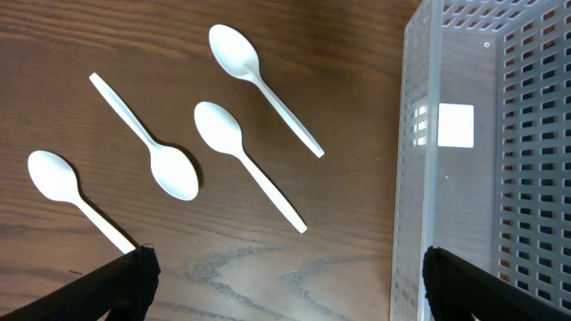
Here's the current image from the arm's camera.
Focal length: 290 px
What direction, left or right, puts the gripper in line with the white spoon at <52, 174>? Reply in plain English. In the photo, the white spoon at <52, 174> is found to the left of the gripper.
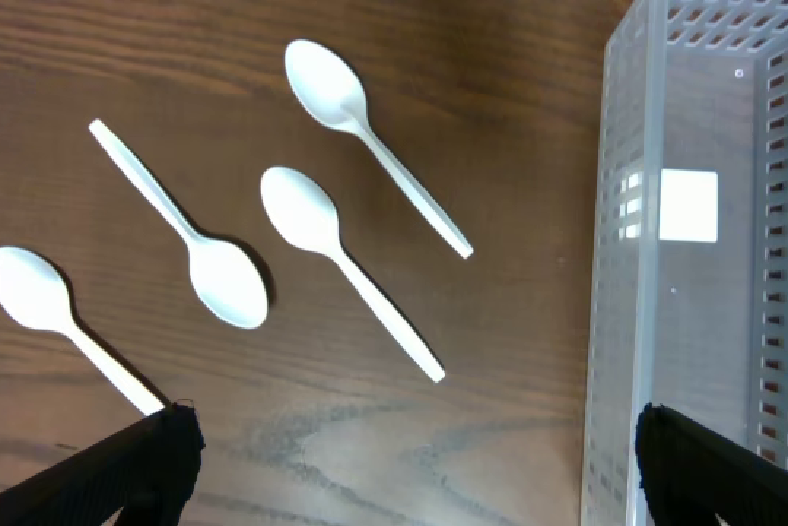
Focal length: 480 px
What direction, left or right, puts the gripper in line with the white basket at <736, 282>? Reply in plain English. In the photo, the white basket at <736, 282> is found to the right of the gripper.
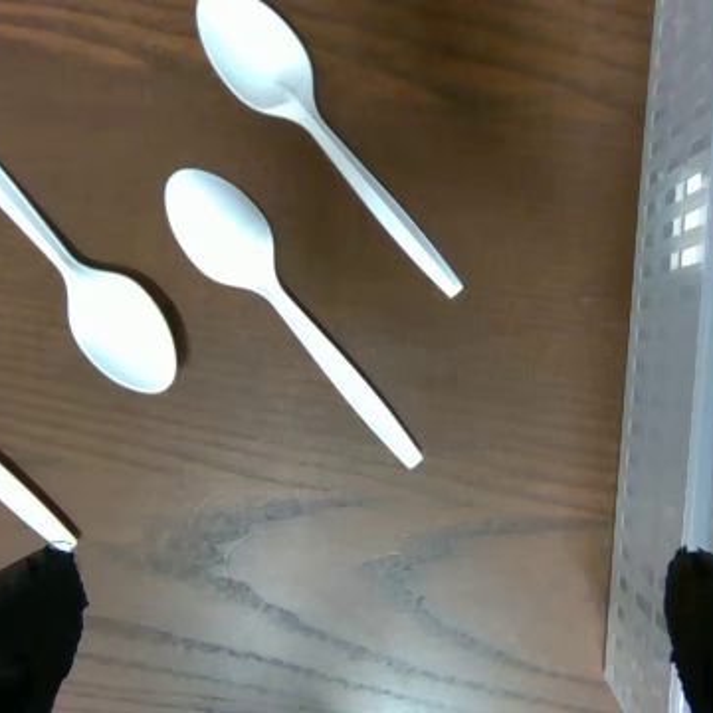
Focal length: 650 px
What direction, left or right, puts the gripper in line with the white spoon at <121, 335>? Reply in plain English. In the photo, the white spoon at <121, 335> is found to the left of the gripper.
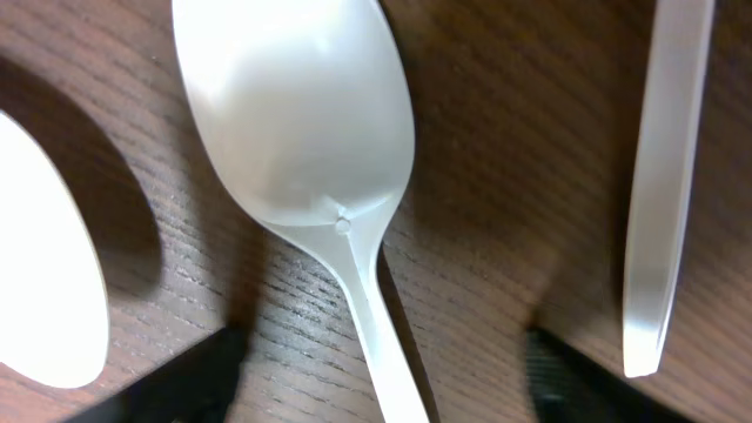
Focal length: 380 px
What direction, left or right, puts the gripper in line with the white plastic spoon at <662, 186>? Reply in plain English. In the photo, the white plastic spoon at <662, 186> is found to the right of the gripper.
